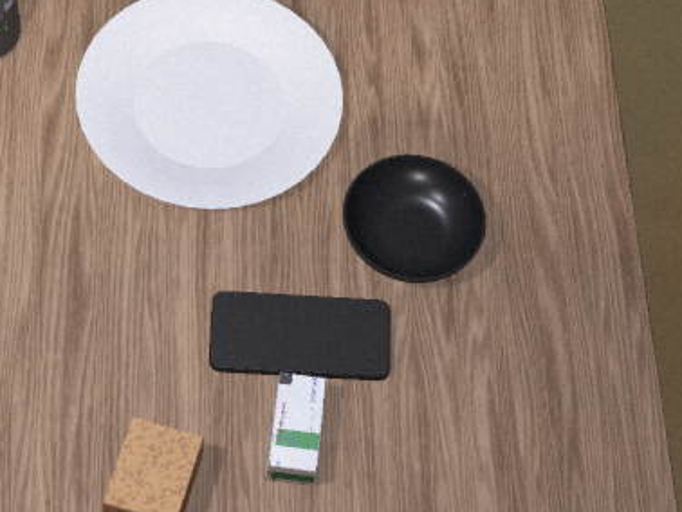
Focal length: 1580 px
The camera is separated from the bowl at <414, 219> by 138 centimeters.
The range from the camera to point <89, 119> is 137 centimeters.
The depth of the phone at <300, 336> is 131 centimeters.
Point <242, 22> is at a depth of 145 centimeters.
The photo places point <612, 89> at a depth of 147 centimeters.
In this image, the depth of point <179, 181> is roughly 136 centimeters.
